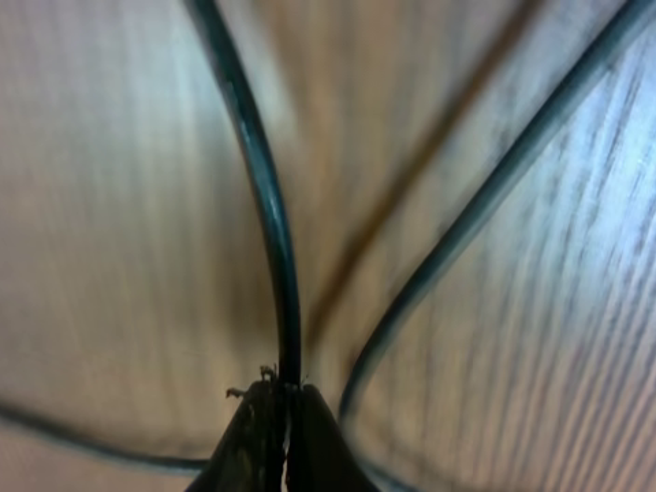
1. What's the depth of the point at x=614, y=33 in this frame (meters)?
Somewhere near 0.084 meters.
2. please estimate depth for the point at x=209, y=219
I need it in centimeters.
The depth is 10.2 centimeters.
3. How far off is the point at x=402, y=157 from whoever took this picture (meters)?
0.095 meters or so.
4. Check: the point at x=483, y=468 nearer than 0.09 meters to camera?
no
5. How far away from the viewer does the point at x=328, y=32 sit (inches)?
I'd say 3.3 inches.
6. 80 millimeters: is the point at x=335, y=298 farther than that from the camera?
yes
